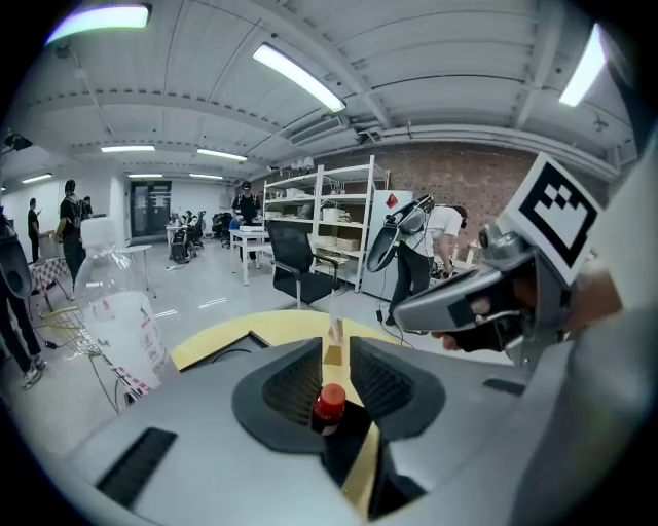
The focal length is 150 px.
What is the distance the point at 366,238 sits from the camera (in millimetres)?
2186

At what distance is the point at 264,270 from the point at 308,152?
2.812 meters

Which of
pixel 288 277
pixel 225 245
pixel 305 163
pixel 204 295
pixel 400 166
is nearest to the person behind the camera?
pixel 288 277

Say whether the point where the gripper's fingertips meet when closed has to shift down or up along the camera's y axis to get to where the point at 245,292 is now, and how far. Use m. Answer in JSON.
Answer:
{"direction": "down", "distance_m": 0.389}

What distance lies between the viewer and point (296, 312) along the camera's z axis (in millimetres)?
466

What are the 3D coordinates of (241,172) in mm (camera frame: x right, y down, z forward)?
(-3300, -3267, 4805)

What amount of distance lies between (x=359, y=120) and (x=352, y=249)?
2.244 m

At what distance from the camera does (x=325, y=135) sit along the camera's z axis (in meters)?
2.323

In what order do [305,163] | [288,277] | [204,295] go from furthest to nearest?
[305,163] > [204,295] > [288,277]

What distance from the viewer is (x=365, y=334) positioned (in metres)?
0.415

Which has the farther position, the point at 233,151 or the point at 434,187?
the point at 233,151

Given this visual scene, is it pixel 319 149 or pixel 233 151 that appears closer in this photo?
pixel 319 149

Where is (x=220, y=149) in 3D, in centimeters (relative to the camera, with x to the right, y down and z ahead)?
(-300.4, -303.8, 316.6)

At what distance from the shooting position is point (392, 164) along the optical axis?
2294mm

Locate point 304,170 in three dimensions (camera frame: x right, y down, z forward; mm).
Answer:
(-523, -1827, 2847)

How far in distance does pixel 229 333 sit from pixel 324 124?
118.08 inches

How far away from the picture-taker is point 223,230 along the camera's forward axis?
4858mm

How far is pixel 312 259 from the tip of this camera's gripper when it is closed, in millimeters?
1594

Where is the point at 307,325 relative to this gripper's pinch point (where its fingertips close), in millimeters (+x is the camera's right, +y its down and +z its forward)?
(-73, 130, 310)

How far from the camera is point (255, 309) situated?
5.370 ft

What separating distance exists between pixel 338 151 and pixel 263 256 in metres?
3.053

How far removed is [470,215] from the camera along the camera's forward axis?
171.6 centimetres

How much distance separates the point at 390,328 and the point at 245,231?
8.059 feet

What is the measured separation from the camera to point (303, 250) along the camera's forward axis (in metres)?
1.598

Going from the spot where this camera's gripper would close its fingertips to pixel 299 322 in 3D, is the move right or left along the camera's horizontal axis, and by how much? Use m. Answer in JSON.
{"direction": "left", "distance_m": 0.098}

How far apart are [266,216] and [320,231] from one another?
1.431m

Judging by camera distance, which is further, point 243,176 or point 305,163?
point 243,176
